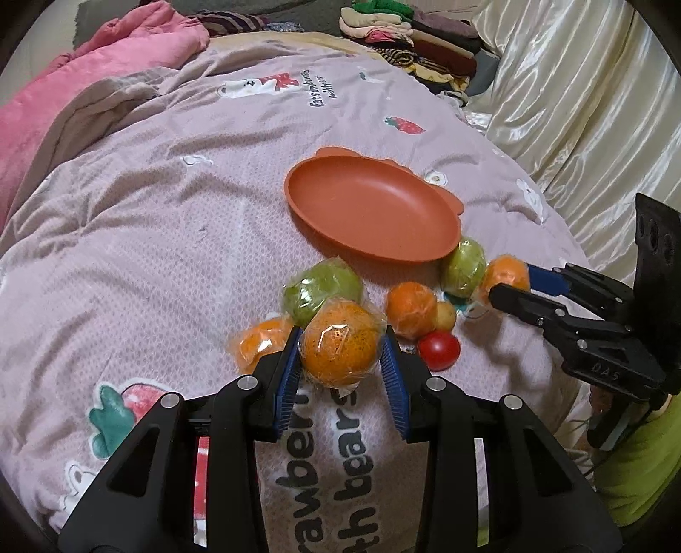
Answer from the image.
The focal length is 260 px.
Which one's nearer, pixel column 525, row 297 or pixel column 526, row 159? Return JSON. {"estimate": "pixel column 525, row 297"}
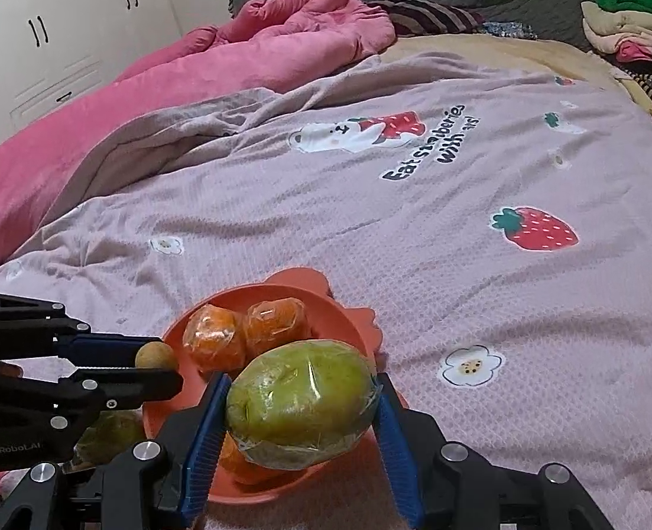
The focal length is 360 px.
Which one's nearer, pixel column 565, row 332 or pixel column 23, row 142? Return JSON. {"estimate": "pixel column 565, row 332"}
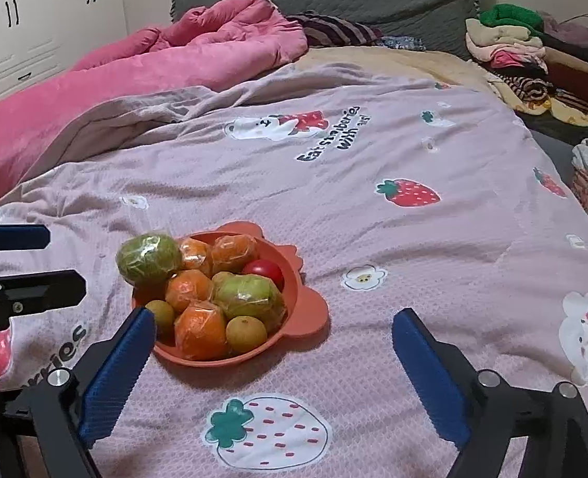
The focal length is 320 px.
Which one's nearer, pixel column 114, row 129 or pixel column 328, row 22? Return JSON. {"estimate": "pixel column 114, row 129"}
